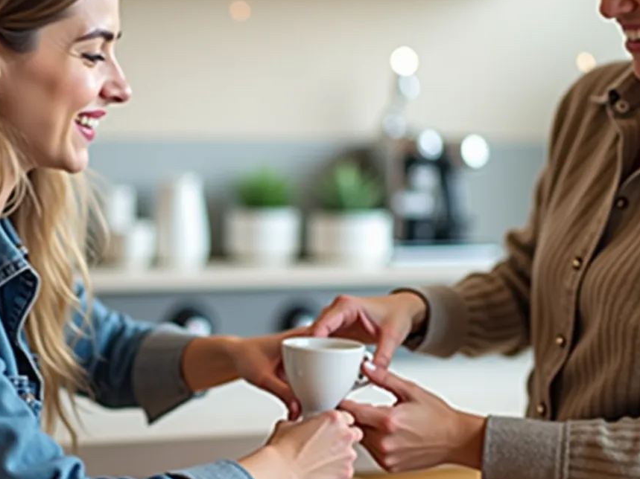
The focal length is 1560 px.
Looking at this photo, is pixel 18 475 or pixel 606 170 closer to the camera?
pixel 18 475

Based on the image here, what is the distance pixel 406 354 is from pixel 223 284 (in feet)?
1.46

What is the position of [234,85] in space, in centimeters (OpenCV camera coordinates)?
(-21, -38, 384)

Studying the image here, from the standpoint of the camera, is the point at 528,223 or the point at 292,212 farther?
the point at 292,212

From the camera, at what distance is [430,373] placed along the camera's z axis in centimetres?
326

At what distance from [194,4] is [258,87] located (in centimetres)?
26

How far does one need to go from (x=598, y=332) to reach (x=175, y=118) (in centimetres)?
211

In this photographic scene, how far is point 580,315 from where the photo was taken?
74.1 inches

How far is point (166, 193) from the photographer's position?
11.7 feet

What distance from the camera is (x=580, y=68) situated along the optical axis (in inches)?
164

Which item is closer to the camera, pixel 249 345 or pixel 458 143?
pixel 249 345

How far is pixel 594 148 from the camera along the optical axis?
6.64 ft

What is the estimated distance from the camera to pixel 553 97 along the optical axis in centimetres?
416

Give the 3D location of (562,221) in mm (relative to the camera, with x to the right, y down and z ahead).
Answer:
(307, -23, 1981)

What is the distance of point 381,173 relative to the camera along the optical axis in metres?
3.92

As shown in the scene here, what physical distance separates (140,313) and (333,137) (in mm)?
813

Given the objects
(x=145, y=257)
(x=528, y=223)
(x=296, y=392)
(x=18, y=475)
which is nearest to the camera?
(x=18, y=475)

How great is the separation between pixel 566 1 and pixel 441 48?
39cm

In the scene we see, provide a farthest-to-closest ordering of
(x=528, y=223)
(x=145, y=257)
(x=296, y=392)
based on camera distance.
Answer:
1. (x=145, y=257)
2. (x=528, y=223)
3. (x=296, y=392)

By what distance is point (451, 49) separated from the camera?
4.03 m

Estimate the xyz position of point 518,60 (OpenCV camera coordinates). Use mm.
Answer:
(521, -471, 4100)

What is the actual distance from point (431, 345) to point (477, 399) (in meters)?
0.75

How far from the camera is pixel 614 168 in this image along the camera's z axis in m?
1.94
